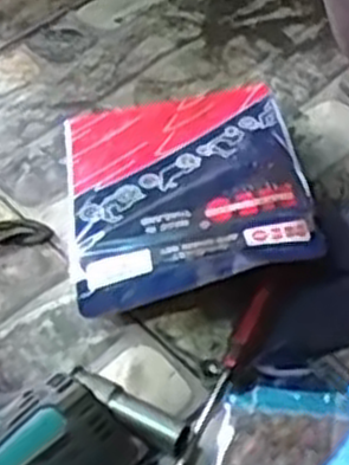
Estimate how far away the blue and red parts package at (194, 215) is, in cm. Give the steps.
Opposite edges: (69, 250), (311, 191)
Actual span ≈ 17.3 cm
Span in pixels = √((311 − 69)² + (250 − 191)²) = 249 px
Focal length ≈ 880 px
Distance from the camera = focal length × actual span / span in pixels = 880 × 17.3 / 249 = 61.1 cm
